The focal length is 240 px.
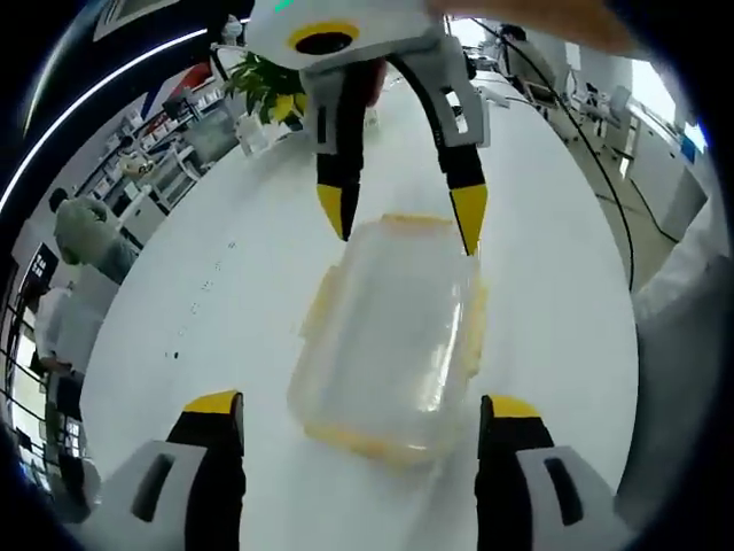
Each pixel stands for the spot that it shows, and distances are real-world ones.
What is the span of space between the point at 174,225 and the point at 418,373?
2.608 ft

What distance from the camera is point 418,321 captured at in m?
0.225

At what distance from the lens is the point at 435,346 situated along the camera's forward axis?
0.208 meters

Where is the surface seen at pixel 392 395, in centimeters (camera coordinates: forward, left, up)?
(19.4, -2.6, -9.6)

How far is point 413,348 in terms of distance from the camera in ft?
0.698

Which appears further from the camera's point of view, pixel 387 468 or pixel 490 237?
pixel 490 237

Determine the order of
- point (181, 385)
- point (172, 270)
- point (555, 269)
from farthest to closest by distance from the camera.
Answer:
1. point (172, 270)
2. point (181, 385)
3. point (555, 269)

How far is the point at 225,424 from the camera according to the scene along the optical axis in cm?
7.0

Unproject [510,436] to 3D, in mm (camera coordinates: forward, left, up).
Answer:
(63, -54, -55)

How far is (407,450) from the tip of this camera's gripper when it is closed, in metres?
0.102

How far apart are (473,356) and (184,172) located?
325.2cm

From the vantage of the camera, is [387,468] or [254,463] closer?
[387,468]

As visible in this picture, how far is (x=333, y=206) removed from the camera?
0.161 meters

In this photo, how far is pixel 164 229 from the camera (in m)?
0.616

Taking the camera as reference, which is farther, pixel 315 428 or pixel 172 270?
pixel 172 270

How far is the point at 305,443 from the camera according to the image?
7.29 inches

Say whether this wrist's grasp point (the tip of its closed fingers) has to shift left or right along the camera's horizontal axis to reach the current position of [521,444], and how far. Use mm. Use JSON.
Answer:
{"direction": "right", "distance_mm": 57}

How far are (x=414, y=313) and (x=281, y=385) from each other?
0.502 feet

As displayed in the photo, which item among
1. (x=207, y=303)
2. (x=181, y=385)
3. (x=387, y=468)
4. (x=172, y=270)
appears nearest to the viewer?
(x=387, y=468)

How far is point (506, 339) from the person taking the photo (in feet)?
0.627

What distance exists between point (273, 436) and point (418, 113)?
0.749m

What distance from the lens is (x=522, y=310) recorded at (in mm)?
200

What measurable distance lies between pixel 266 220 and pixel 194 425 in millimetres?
385

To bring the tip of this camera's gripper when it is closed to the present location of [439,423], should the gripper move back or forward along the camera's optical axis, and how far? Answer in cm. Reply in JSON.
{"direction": "forward", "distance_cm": 4.6}

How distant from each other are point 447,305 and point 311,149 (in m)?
0.516

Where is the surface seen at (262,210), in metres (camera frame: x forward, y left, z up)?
(0.421, 0.193, 0.141)

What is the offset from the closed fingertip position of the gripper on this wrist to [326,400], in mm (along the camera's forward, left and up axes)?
(81, 31, -57)
